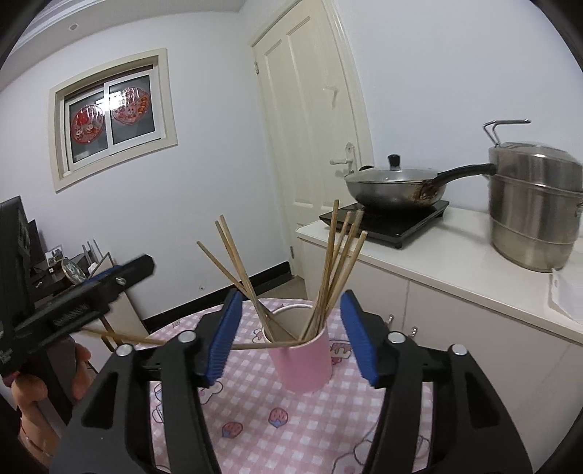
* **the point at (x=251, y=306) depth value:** 19 inches
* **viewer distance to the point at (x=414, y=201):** 19 inches
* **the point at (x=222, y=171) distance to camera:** 61 inches
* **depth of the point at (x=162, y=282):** 58 inches
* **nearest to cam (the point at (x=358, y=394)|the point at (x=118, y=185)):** the point at (x=358, y=394)
